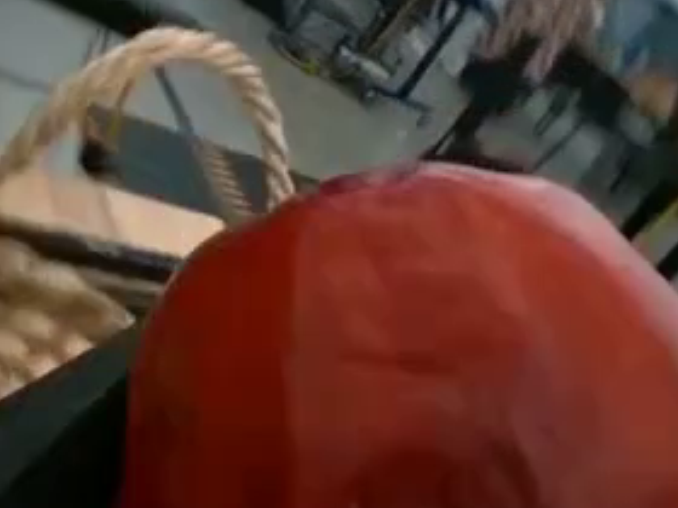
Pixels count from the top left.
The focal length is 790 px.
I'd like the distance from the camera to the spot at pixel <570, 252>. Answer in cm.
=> The depth is 7.7 cm.
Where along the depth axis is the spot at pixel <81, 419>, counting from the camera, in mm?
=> About 75 mm from the camera.
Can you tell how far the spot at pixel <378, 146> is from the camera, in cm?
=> I'd estimate 430.0 cm.
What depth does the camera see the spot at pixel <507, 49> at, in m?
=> About 4.458 m from the camera.
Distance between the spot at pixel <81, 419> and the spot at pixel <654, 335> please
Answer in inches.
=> approx 2.1 in
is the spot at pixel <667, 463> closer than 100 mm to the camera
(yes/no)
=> yes
